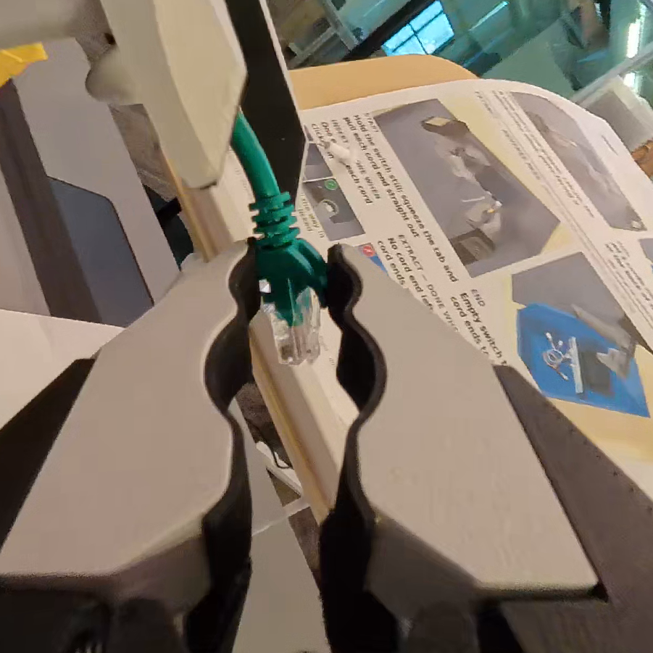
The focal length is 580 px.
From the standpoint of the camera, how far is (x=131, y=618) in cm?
5.9

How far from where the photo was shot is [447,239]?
0.34 metres

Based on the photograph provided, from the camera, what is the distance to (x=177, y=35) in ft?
0.30

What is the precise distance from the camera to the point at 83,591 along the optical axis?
2.44 inches

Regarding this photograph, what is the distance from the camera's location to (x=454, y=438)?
0.272ft

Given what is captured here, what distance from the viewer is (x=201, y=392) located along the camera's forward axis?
0.09 meters

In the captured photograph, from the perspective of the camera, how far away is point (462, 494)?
7.5cm

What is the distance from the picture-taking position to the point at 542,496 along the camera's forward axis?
0.08m

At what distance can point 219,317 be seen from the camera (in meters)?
0.10
